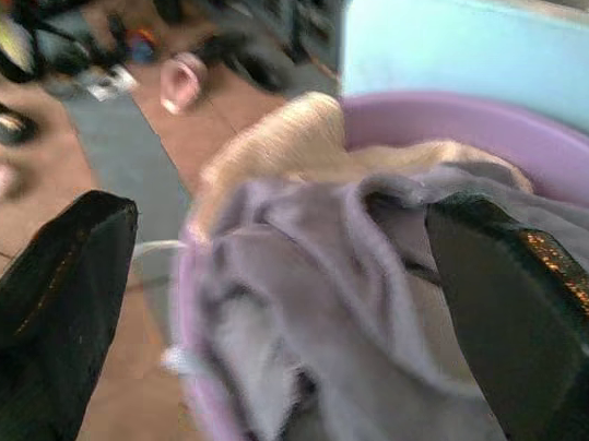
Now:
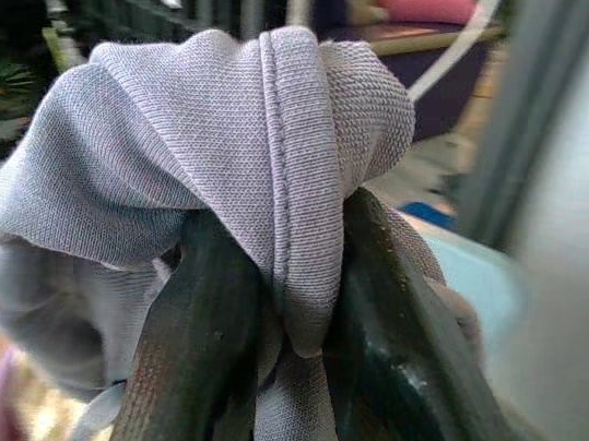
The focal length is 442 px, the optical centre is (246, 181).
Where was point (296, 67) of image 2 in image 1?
moved
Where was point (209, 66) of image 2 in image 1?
moved
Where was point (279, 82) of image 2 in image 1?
moved
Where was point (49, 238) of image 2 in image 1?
moved
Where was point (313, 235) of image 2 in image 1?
moved
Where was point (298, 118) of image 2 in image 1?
moved
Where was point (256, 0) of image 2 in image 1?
out of view
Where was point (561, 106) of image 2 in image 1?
out of view
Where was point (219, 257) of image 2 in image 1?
on the gripper
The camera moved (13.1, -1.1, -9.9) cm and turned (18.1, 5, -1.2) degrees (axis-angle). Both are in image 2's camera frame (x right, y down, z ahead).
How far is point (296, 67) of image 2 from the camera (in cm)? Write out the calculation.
In image 1: it moved, so can't triangulate
Estimated depth: about 6.7 cm
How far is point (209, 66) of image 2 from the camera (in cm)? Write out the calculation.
In image 1: it moved, so can't triangulate
Estimated depth: about 7.3 cm
